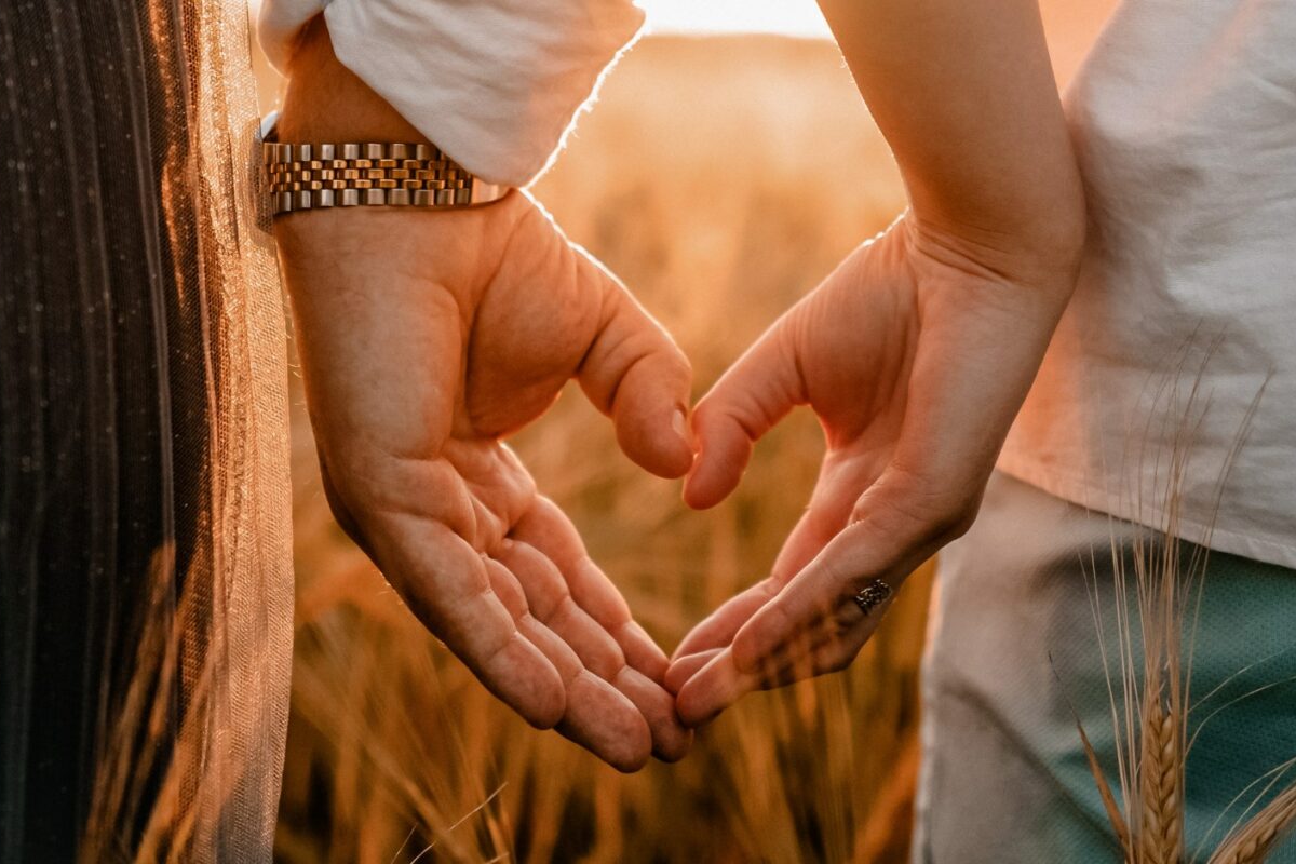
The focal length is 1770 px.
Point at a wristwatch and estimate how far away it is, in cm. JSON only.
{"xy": [366, 175], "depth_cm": 45.2}
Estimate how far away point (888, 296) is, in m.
0.513
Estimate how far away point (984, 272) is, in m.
0.471
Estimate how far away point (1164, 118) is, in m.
0.446
